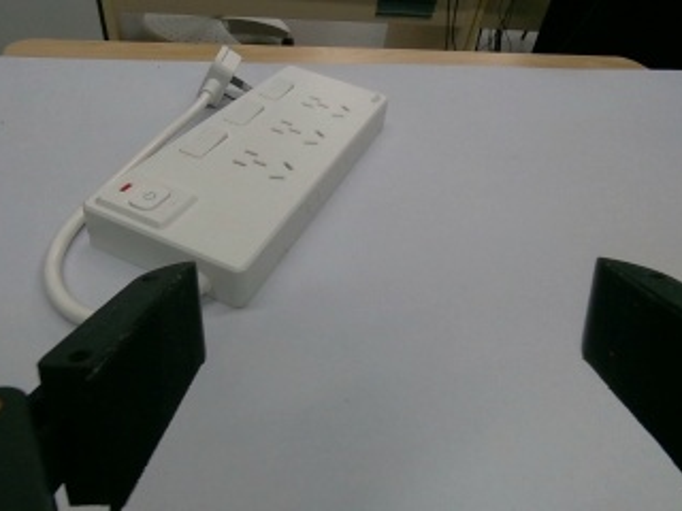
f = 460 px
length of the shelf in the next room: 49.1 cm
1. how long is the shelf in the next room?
the shelf in the next room is 49.1 cm long.
2. what depth is the power strip at (x=244, y=177) at
(in centimeters) Number only.
24.7
3. Give the depth of the spot at (x=574, y=88) relative to the camera. (in centimeters) Number only.
50.0
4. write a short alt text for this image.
a white power strip with its cord and plug lies on a pale tabletop between two dark gripper fingers.
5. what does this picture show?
it shows a white power strip with its cord looped beside it on a light-colored table, seen from between a gripper's black fingers.
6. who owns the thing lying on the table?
i can't tell who owns it from a photo.
